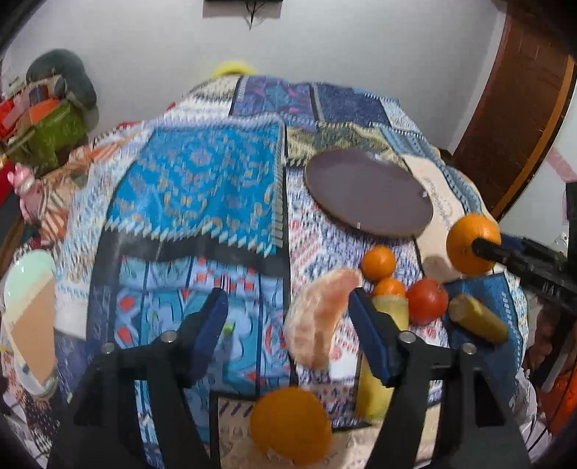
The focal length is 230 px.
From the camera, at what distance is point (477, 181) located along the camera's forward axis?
150.7 cm

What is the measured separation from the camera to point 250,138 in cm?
36.7

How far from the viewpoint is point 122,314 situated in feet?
0.555

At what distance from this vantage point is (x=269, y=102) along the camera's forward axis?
423 millimetres

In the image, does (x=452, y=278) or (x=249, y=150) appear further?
(x=249, y=150)

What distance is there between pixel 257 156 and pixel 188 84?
1114 millimetres

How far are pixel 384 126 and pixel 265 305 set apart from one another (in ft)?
1.753

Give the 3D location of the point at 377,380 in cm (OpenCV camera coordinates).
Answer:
(6.8, 11.1, 13.7)

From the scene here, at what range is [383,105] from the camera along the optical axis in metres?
0.549

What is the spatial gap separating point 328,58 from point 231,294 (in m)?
1.419

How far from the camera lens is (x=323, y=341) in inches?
6.73

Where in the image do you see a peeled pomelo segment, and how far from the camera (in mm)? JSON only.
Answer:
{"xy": [318, 320], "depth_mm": 177}

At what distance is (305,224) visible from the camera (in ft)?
0.813

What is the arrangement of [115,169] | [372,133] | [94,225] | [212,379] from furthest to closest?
[372,133] → [115,169] → [94,225] → [212,379]

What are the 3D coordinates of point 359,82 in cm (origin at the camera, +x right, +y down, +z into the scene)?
(46.1, -99.7, 119.1)

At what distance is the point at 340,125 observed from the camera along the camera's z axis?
0.461m

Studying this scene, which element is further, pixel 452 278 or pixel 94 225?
pixel 452 278

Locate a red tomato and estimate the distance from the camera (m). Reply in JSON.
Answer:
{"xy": [427, 302], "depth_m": 0.174}

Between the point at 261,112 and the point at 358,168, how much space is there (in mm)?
223
